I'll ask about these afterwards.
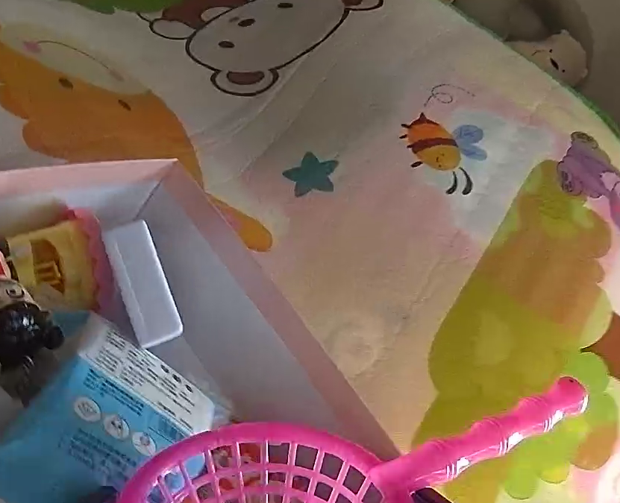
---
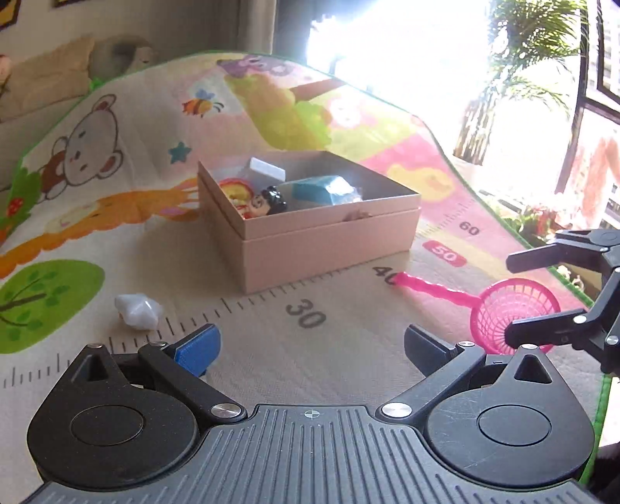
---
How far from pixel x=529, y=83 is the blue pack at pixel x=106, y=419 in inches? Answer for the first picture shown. About 19.7 inches, straight-line.
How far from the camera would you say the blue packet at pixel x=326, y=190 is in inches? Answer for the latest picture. 10.9 inches from the camera.
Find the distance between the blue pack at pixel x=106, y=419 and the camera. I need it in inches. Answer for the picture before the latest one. Roughly 6.6 inches.
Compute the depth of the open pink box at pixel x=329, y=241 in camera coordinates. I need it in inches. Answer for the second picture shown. Maybe 9.9 inches.
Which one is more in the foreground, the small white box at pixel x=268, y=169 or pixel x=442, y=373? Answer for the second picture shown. The closer one is pixel x=442, y=373.
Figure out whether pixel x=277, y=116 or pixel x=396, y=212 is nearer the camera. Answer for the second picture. That's pixel x=396, y=212.
